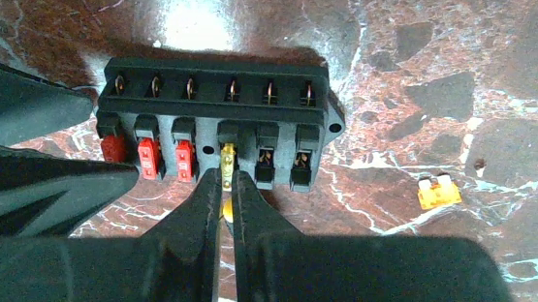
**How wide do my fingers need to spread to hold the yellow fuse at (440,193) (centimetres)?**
Close to 1.8 centimetres.

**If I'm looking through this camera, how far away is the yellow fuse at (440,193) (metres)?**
0.189 metres.

